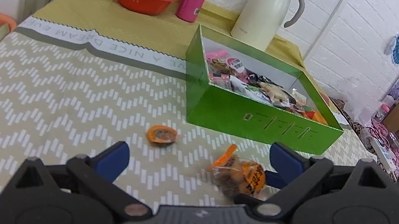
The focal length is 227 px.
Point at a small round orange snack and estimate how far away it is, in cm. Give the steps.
Location: (162, 134)
Opposite edges: (146, 134), (177, 136)
Span in pixels = sqrt((177 - 146)^2 + (136 - 134)^2) = 31 px
True span: about 3.6 cm
Depth = focal length * true span / span in pixels = 227 * 3.6 / 31 = 26.4 cm
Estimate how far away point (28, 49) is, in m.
0.26
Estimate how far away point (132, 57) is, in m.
0.36
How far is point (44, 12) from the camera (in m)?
0.34
